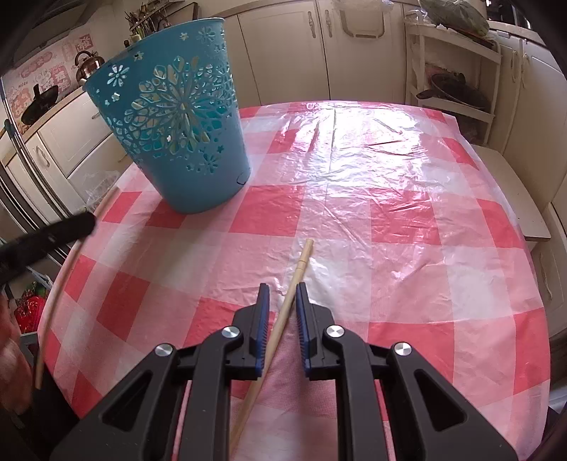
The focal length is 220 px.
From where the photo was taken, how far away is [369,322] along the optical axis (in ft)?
0.36

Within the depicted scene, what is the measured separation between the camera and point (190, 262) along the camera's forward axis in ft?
0.53

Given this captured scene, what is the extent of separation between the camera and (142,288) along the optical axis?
0.503ft

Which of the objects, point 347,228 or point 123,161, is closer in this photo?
point 347,228

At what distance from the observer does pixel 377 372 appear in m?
0.06

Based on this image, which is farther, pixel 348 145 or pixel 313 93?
pixel 313 93

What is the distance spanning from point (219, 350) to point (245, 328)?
17mm

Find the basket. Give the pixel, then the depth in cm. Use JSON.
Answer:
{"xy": [177, 117], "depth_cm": 12.1}

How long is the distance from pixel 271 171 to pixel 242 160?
34 millimetres

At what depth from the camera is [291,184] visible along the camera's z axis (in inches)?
7.72

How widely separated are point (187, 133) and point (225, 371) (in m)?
0.15

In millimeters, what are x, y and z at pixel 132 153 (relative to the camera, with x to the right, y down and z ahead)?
(-121, -68, 135)

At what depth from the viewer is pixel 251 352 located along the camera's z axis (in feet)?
0.24

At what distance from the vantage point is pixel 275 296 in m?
0.13

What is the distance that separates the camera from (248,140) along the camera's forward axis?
26.5cm

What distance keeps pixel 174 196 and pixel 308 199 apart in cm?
12.0

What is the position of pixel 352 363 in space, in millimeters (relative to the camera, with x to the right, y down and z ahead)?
(22, 41, 60)
